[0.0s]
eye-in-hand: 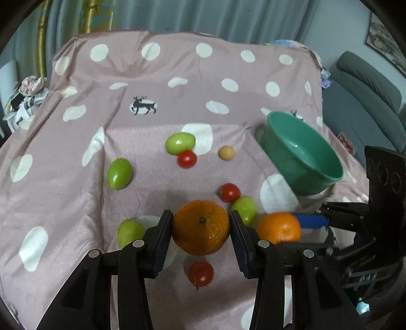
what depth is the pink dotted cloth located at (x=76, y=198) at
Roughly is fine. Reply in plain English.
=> The depth of the pink dotted cloth located at (x=76, y=198) is 6 inches.
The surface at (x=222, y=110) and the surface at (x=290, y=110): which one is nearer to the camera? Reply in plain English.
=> Of the surface at (x=222, y=110) and the surface at (x=290, y=110), the camera is closer to the surface at (x=222, y=110).
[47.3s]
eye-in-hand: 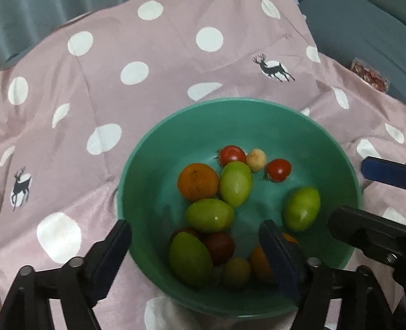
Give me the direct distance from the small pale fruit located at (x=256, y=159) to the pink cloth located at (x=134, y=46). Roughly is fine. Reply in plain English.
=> The vector from the small pale fruit located at (x=256, y=159) to the pink cloth located at (x=134, y=46) has a length of 16 inches.
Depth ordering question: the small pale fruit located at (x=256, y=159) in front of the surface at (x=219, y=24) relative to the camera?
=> Yes
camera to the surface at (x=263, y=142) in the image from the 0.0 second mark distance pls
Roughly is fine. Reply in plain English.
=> The surface at (x=263, y=142) in the image from the 0.0 second mark sits 11 inches from the camera.
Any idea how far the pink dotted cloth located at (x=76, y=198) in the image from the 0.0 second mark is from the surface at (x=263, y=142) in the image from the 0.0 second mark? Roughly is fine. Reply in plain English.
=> From the pink dotted cloth located at (x=76, y=198) in the image from the 0.0 second mark to the surface at (x=263, y=142) in the image from the 0.0 second mark it is 13 inches.
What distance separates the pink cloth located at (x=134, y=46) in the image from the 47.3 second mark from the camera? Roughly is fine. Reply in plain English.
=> The z-distance from the camera to the pink cloth located at (x=134, y=46) in the image from the 47.3 second mark is 16 inches.
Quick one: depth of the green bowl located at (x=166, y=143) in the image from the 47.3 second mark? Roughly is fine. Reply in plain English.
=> Along the camera's viewing axis, the green bowl located at (x=166, y=143) in the image from the 47.3 second mark is 8 inches out.
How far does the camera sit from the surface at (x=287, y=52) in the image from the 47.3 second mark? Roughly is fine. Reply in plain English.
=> Measured from the camera, the surface at (x=287, y=52) in the image from the 47.3 second mark is 16 inches away.
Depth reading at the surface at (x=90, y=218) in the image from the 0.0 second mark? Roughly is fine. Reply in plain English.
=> The camera is separated from the surface at (x=90, y=218) in the image from the 0.0 second mark by 5 inches.
